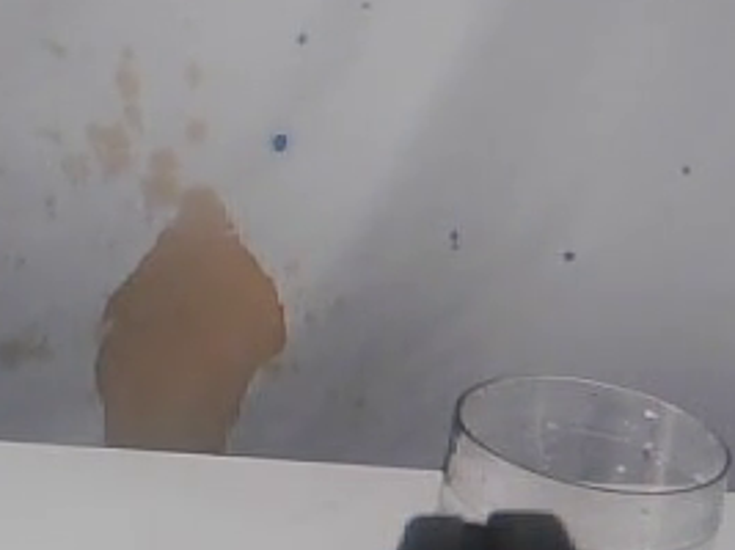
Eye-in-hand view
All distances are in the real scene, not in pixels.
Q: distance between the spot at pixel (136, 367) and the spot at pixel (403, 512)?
0.224m
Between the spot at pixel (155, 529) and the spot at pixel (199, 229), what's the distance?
0.222m
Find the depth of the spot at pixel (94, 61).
0.786m
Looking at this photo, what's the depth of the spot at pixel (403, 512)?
0.696m
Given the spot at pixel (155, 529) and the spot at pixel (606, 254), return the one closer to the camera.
the spot at pixel (155, 529)
